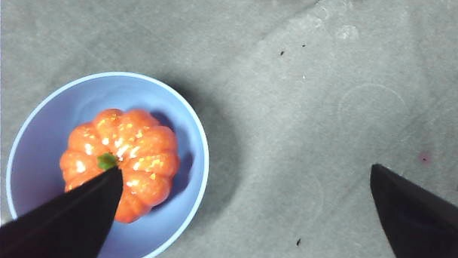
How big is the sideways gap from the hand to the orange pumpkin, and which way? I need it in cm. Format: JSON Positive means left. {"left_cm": 8.3}
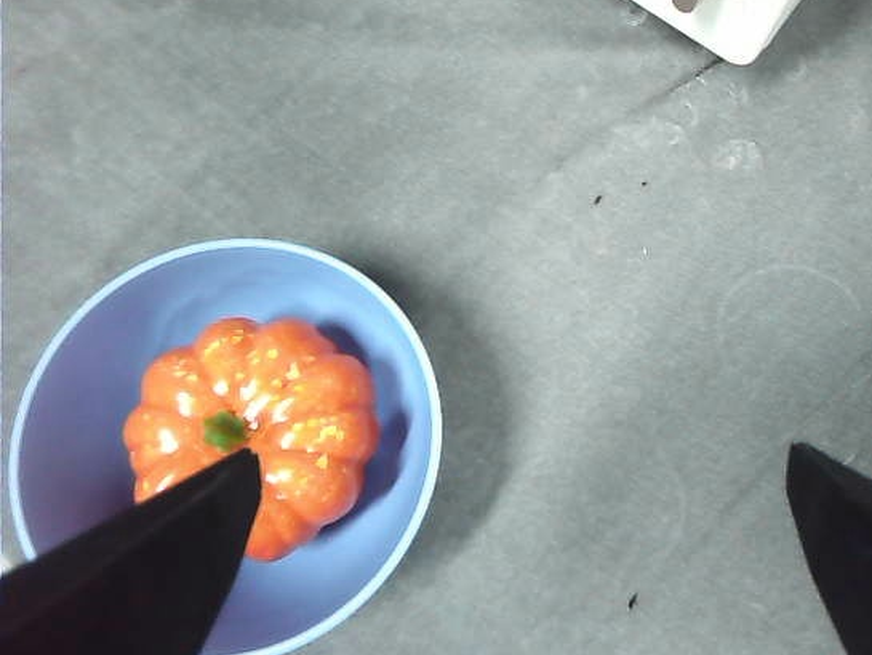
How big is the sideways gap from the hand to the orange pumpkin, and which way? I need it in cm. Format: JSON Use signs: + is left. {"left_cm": 8.3}
